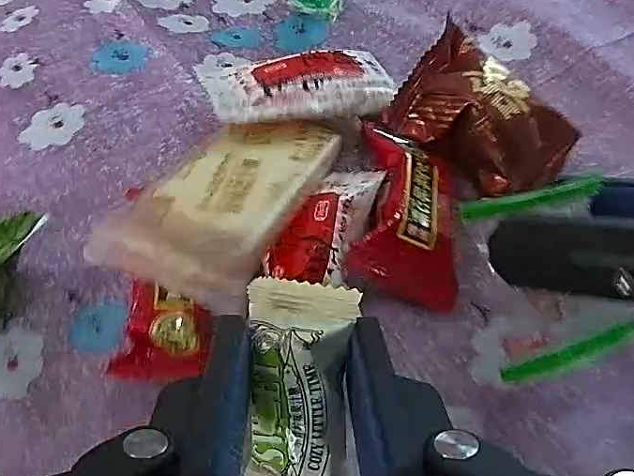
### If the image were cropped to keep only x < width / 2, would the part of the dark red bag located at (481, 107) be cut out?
Yes

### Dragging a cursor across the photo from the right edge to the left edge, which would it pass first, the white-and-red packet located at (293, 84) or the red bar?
The red bar

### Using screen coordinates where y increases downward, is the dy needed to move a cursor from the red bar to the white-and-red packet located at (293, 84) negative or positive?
Negative

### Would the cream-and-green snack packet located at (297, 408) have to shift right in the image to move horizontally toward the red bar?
Yes

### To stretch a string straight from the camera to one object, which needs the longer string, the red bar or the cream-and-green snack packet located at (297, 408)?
The red bar

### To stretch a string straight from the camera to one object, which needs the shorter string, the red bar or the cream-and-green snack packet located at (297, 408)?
The cream-and-green snack packet

